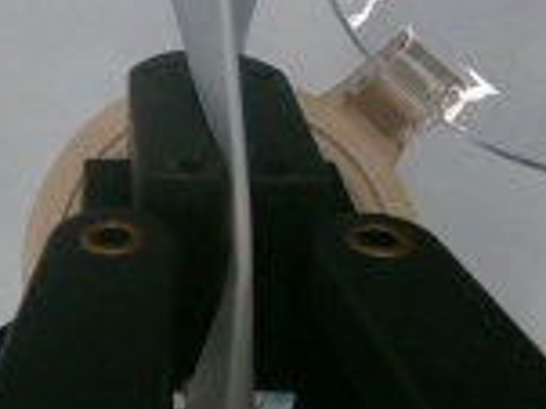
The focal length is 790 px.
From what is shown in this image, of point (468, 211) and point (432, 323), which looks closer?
point (432, 323)

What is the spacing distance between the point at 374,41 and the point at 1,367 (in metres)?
0.108

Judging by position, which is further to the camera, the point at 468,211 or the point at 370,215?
the point at 468,211

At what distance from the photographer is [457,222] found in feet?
0.883

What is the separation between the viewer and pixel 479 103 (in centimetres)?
15.1

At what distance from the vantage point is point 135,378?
0.061m

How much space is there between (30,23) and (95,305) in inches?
7.97

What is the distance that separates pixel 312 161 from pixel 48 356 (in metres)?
0.044

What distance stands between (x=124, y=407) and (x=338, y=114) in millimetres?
115

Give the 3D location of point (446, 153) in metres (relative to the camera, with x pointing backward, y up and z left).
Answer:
(-0.272, 0.017, -0.056)

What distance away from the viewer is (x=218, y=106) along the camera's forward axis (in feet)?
0.330

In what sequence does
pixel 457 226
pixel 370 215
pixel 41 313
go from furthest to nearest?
pixel 457 226, pixel 370 215, pixel 41 313

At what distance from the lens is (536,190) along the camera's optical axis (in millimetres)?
277

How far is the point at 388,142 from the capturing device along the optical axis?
0.168 meters

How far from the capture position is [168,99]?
0.113m

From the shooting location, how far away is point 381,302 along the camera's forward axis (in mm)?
74

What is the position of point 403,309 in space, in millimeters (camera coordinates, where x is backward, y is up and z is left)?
(-73, -9, -11)

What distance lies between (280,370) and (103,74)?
7.08 inches

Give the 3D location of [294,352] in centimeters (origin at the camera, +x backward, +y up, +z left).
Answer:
(-8.8, -1.6, -0.2)

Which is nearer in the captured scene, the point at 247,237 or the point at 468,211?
the point at 247,237

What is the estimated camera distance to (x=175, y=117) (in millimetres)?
106

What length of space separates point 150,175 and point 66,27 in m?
0.180

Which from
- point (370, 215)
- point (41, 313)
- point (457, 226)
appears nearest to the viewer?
point (41, 313)
